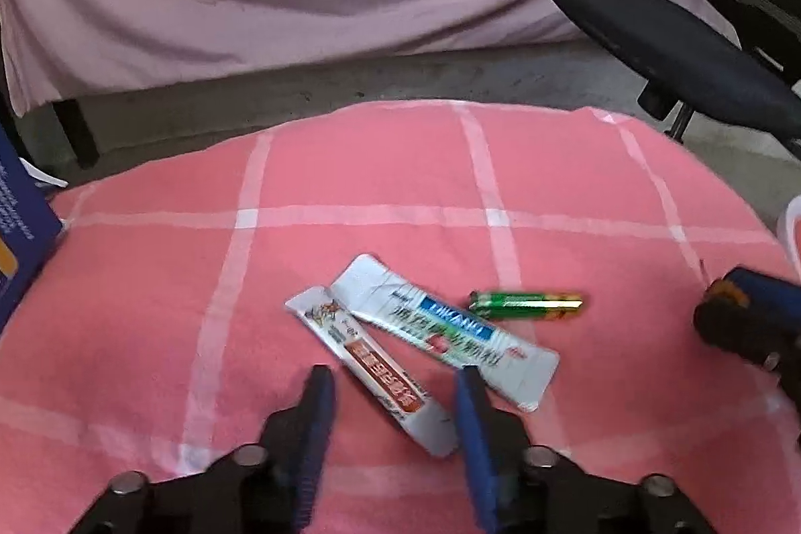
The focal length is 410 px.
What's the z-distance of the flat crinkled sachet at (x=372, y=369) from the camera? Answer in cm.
About 12.0 cm
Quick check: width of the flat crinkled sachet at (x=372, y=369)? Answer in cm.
About 1.2 cm
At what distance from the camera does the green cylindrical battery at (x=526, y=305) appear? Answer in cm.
About 13.7 cm
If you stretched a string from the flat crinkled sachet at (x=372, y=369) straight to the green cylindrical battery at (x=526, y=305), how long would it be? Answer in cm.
About 5.8 cm
